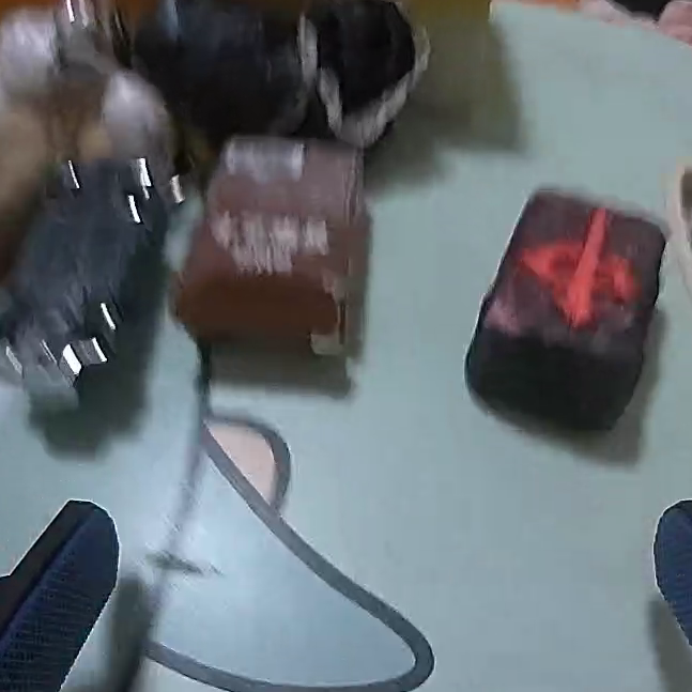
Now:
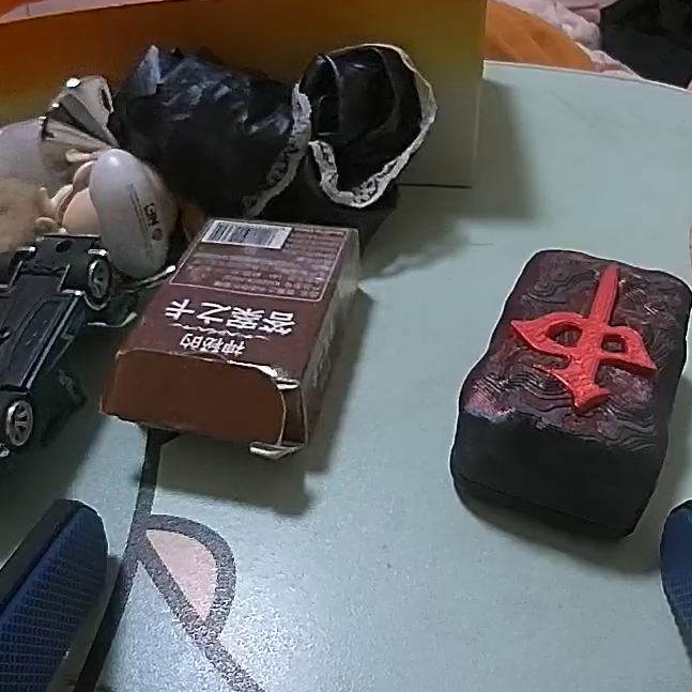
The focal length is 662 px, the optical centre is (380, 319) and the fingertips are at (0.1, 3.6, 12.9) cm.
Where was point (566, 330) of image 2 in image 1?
[564, 262]
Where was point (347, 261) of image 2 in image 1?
[357, 185]
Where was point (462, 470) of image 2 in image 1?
[479, 372]
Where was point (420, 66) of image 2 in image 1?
[418, 14]
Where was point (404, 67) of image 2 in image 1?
[401, 16]
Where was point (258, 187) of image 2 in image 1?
[268, 118]
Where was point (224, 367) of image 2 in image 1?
[279, 284]
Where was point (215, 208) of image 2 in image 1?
[226, 134]
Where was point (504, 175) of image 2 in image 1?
[496, 110]
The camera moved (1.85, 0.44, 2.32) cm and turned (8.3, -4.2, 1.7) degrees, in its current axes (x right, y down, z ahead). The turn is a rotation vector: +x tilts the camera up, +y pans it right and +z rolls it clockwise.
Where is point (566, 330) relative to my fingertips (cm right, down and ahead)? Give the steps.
Same point in image 1: (564, 262)
Lens distortion: small
With the camera's turn undone = (564, 262) rotated by (-8.3, 4.2, -1.7) degrees = (617, 352)
Disparity in x = 617 - 566 = 51 px
Pixels from centre = 617 - 380 = 237 px
Depth = (focal length * move right - pixels from centre * move ahead) / disparity = (662 * 1.85 - 237 * 2.32) / 51 = (1224.7 - 549.84) / 51 = 674.86 / 51 = 13.2 cm
Right of the camera = (x - centre x) * depth / focal length = (566 - 380) * 13.2 / 662 = 3.7 cm
Down from the camera = (y - centre y) * depth / focal length = (330 - 319) * 13.2 / 662 = 0.2 cm
From the fingertips = (right, down, depth) - fingertips = (3.7, 0.2, 13.2) - (0.1, 3.6, 12.9) = (3.6, -3.4, 0.3) cm
If I closed now, would that point be between the fingertips? no
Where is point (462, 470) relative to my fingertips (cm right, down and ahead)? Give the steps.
Same point in image 1: (479, 372)
Lens distortion: small
With the camera's turn undone = (479, 372) rotated by (-8.3, 4.2, -1.7) degrees = (535, 468)
Disparity in x = 535 - 462 = 73 px
Pixels from centre = 535 - 380 = 155 px
Depth = (focal length * move right - pixels from centre * move ahead) / disparity = (662 * 1.85 - 155 * 2.32) / 73 = (1224.7 - 359.6) / 73 = 865.1 / 73 = 11.9 cm
Right of the camera = (x - centre x) * depth / focal length = (462 - 380) * 11.9 / 662 = 1.5 cm
Down from the camera = (y - centre y) * depth / focal length = (470 - 319) * 11.9 / 662 = 2.7 cm
From the fingertips = (right, down, depth) - fingertips = (1.5, 2.7, 11.9) - (0.1, 3.6, 12.9) = (1.4, -0.9, -1.0) cm
If I closed now, would that point be between the fingertips? maybe
